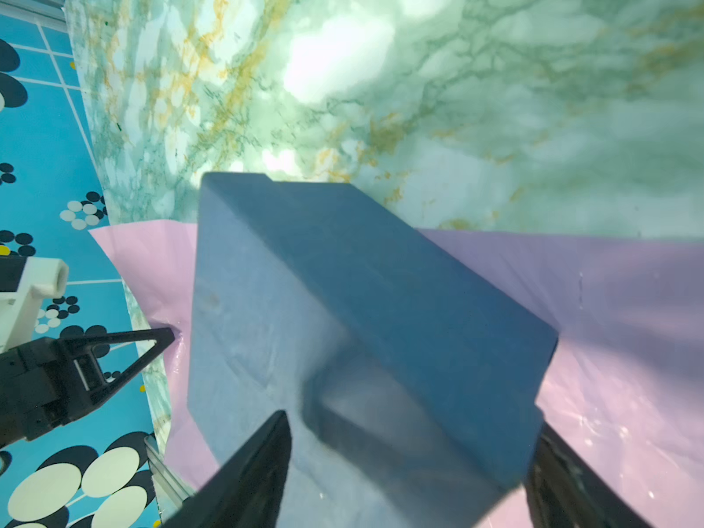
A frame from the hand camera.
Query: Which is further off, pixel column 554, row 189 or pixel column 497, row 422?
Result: Pixel column 554, row 189 is farther.
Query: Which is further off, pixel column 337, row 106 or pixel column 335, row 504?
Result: Pixel column 337, row 106 is farther.
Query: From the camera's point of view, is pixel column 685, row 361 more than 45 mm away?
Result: yes
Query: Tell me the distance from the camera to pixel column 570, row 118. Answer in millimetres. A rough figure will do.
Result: About 91 mm from the camera.
